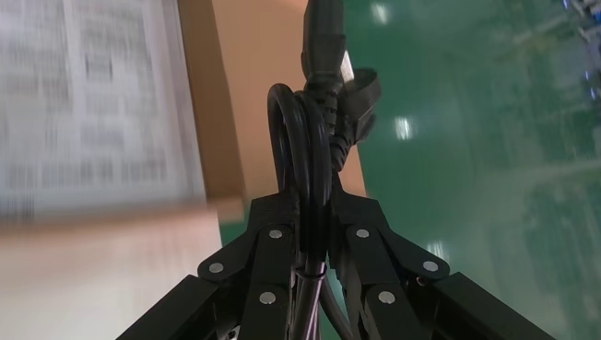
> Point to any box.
column 220, row 91
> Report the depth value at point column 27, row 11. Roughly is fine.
~29cm
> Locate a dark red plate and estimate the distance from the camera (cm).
dark red plate not visible
